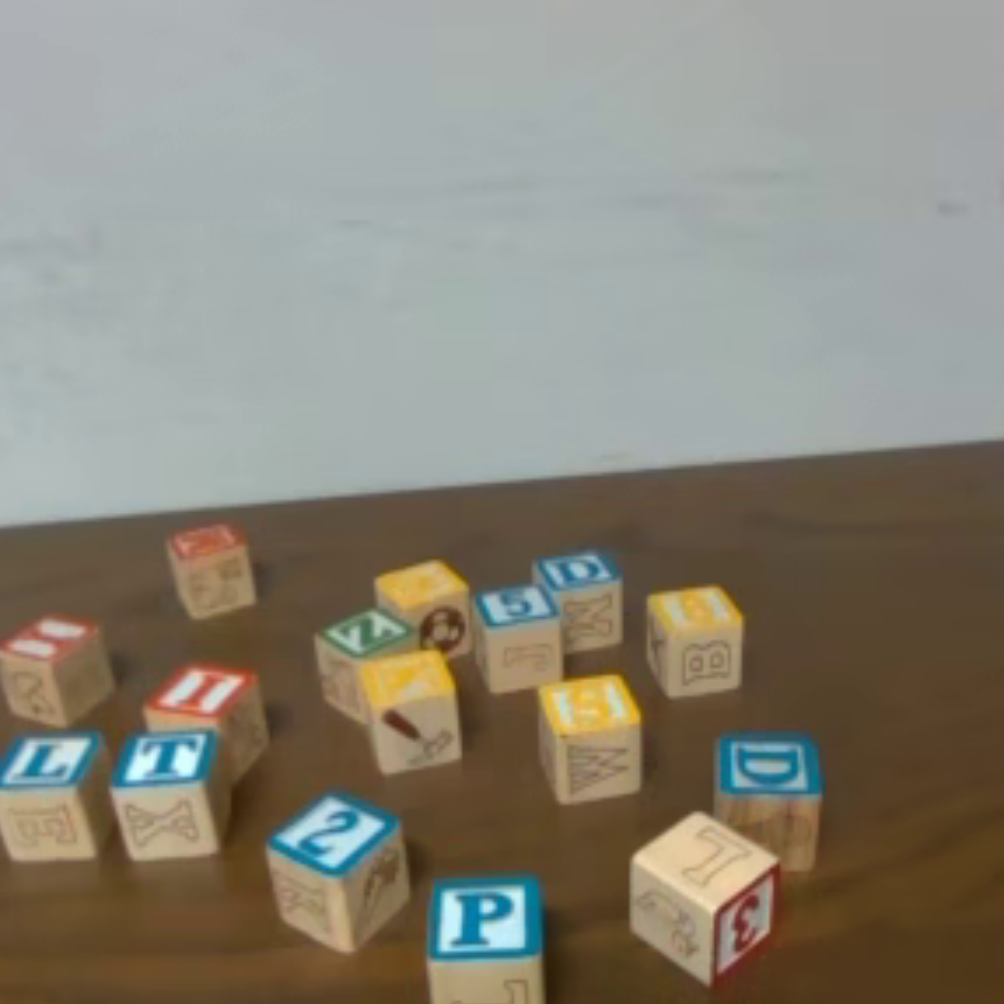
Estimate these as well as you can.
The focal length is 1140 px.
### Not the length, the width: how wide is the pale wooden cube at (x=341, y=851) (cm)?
approx. 4.4 cm

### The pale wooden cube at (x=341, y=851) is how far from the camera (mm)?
approx. 326 mm

